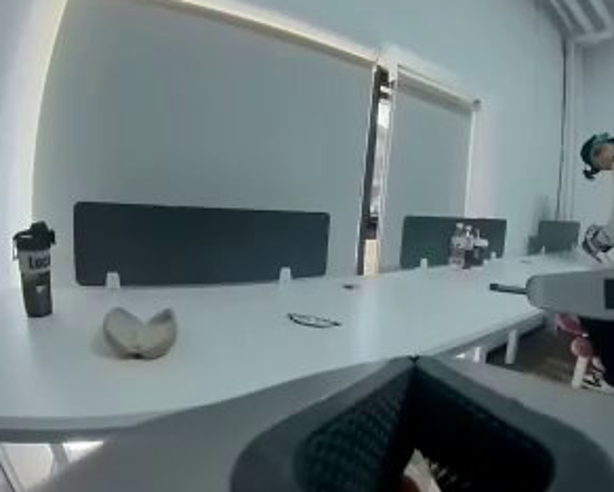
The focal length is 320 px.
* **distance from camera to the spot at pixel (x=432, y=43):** 1.38 metres
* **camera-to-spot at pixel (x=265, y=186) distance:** 1.29 metres
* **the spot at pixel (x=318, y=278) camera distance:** 1.22 metres
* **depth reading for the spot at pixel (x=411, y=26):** 1.31 metres
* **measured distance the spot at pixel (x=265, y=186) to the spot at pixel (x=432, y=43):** 1.14 metres
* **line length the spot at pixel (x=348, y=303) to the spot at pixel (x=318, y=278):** 0.26 metres
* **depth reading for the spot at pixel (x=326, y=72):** 1.30 metres
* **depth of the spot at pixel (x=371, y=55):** 1.36 metres
